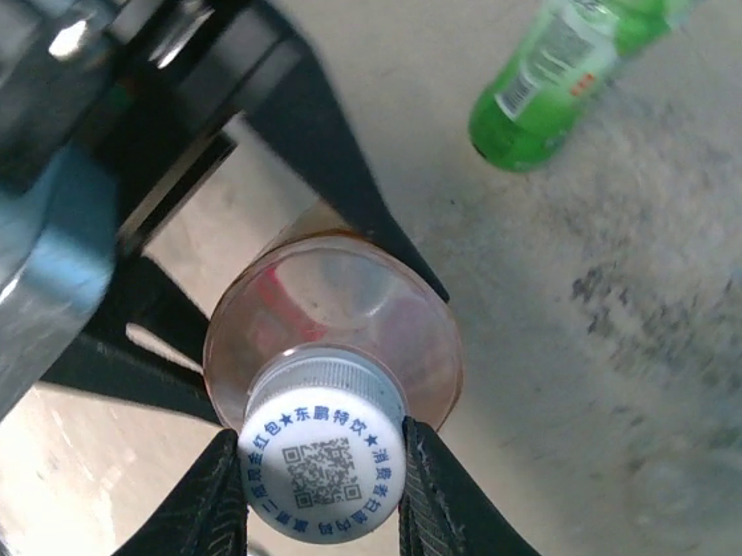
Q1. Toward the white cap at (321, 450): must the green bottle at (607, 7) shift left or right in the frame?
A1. Left

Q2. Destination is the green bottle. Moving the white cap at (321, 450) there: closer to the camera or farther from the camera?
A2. Farther

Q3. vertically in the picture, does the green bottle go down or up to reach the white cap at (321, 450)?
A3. Down

